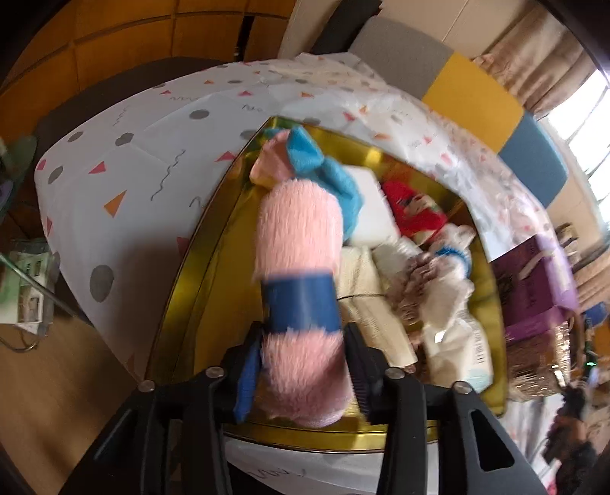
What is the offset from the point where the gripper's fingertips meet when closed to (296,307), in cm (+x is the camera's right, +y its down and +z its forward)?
(-0.3, -1.6, -2.6)

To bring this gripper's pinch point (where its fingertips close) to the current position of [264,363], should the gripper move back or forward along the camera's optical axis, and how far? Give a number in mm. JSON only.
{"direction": "back", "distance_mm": 29}

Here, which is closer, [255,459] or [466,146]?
[255,459]

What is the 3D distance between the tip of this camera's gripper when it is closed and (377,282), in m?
0.083

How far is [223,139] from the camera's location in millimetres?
257

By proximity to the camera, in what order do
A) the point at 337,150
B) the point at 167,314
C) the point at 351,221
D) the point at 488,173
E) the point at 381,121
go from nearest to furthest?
the point at 167,314 < the point at 351,221 < the point at 337,150 < the point at 381,121 < the point at 488,173

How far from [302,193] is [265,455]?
0.563 feet

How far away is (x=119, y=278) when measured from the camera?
146 millimetres

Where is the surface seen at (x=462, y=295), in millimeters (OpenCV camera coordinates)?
(102, 19, 124)

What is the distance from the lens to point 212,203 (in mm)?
141

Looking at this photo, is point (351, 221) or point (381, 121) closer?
point (351, 221)

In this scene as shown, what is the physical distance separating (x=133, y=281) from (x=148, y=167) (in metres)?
0.140

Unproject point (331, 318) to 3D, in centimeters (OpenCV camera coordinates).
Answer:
(1.4, 2.5, 10.8)

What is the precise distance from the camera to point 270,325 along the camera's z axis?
10.6cm

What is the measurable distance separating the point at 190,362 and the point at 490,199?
0.764m

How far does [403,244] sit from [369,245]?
0.105ft

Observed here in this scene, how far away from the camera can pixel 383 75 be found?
665mm

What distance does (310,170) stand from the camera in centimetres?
15.3

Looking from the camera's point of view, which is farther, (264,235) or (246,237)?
(246,237)

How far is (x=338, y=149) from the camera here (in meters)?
0.250

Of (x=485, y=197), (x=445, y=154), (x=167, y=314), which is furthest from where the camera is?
(x=485, y=197)

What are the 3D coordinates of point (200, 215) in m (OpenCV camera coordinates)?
(-0.092, -0.046, 0.193)

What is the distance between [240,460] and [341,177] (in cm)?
20.5

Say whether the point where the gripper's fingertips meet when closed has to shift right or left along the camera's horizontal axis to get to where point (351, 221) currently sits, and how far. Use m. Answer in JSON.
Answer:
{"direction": "right", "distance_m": 0.034}

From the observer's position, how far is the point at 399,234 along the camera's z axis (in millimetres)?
230

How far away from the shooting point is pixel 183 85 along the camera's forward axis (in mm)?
327

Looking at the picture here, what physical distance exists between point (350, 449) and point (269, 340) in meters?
0.073
